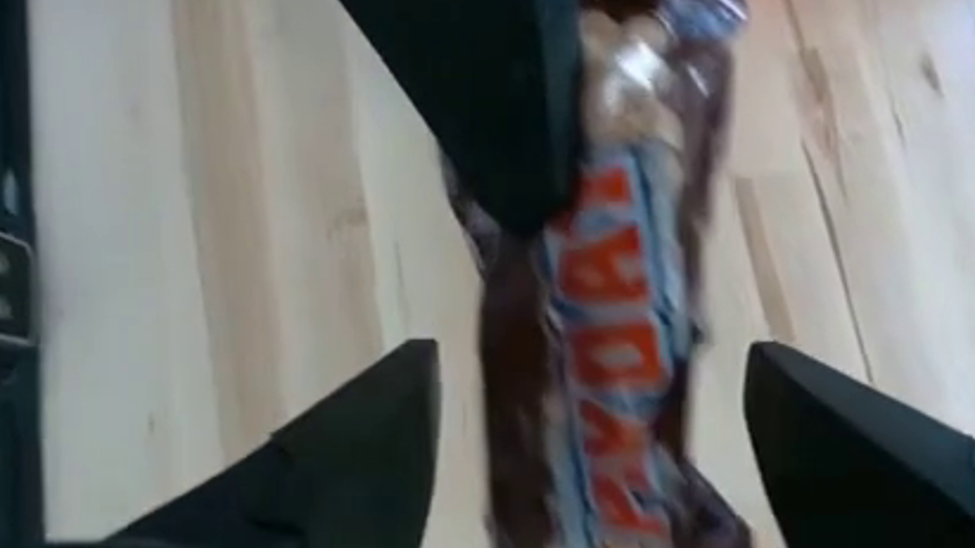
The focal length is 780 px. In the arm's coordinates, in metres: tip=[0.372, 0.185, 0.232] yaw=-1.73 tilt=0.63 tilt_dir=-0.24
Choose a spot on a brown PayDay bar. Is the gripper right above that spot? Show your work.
Brown PayDay bar: at (622, 542)
Spot straight below the gripper: (616, 387)
Offset right in the picture ≈ -0.001 m
Offset up in the picture ≈ -0.020 m
Picture right, in the arm's axes = (cos(yaw), sin(yaw)) = (cos(-1.73), sin(-1.73)) = (-0.159, -0.987)
Picture up, in the arm's axes = (-sin(yaw), cos(yaw)) = (0.987, -0.159)
Move = offset right × picture right + offset up × picture up = -0.001 × (-0.159, -0.987) + (-0.020) × (0.987, -0.159) = (-0.020, 0.004) m
Goal = tip + move = (0.372, 0.185) + (-0.020, 0.004) = (0.352, 0.189) m
Length of the move = √((-0.020)² + 0.004²) = 0.02040 m
Lined up (within 0.02 m)? 0.02040 ≥ 0.02, so no
